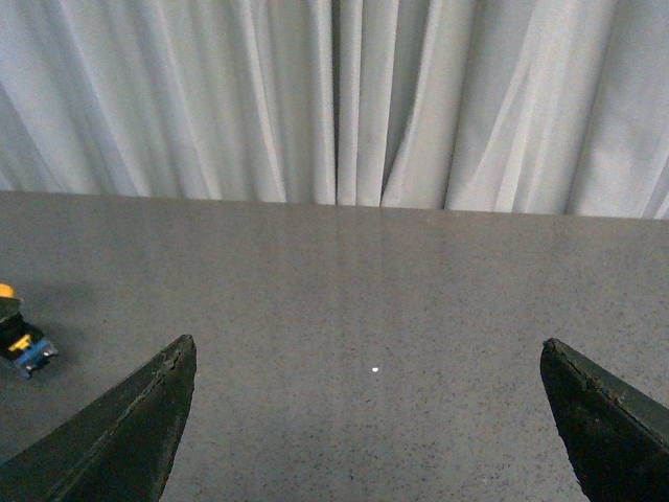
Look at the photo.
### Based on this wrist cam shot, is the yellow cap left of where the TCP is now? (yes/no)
Yes.

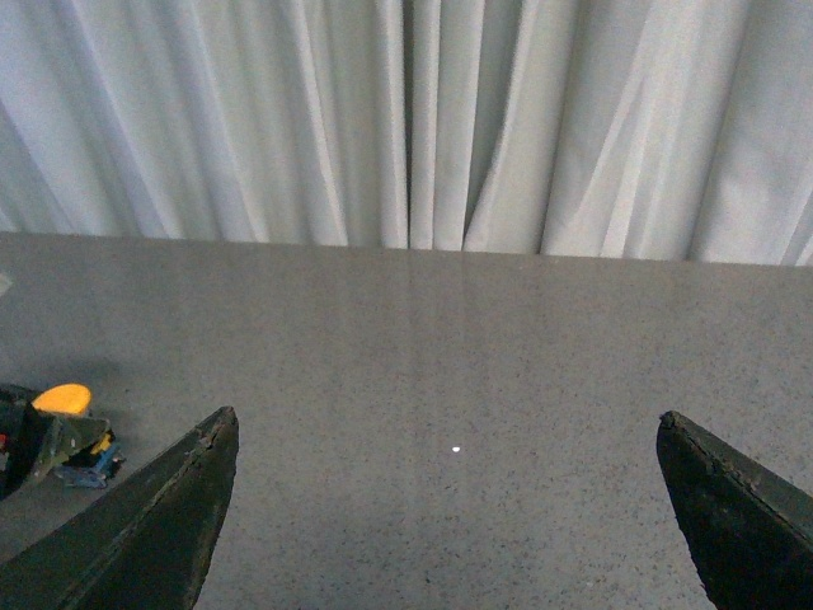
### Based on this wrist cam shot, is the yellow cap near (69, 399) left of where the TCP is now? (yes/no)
Yes.

